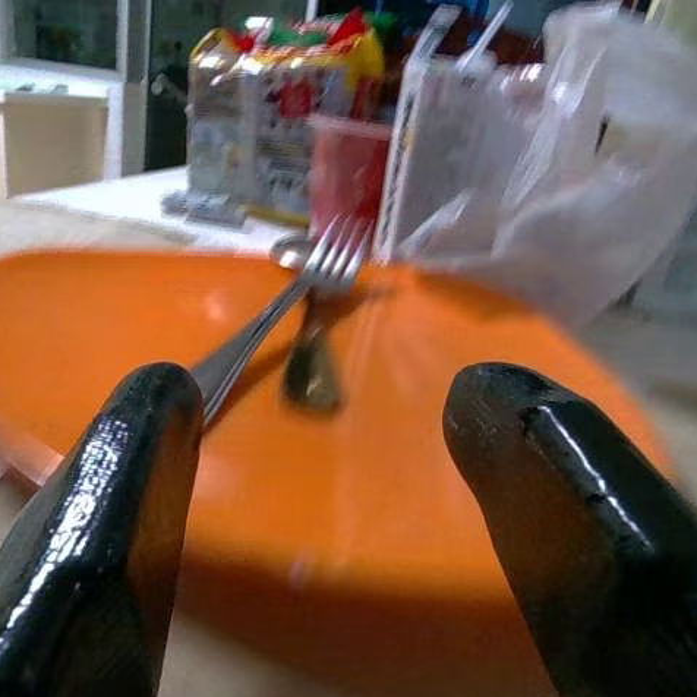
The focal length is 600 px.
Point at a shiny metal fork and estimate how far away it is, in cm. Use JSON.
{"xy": [333, 264], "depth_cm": 29.6}
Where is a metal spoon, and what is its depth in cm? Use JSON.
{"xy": [311, 379], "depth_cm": 20.5}
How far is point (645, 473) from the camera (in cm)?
6.5
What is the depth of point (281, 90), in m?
0.448
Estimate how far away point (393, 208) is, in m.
0.317
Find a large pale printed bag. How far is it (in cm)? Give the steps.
Pixel: (564, 208)
Edges: (474, 118), (682, 226)
Size in pixels = √((682 − 474)² + (226 − 118)²) = 234 px
Physical size ≈ 10.7 cm
Distance = focal length × physical size / size in pixels = 600 × 10.7 / 234 = 27.4 cm
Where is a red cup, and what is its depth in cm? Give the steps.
Pixel: (349, 153)
Edges: (350, 120), (351, 215)
Size in pixels = √((351 − 350)² + (215 − 120)²) = 95 px
Physical size ≈ 5.6 cm
Distance = focal length × physical size / size in pixels = 600 × 5.6 / 95 = 35.4 cm
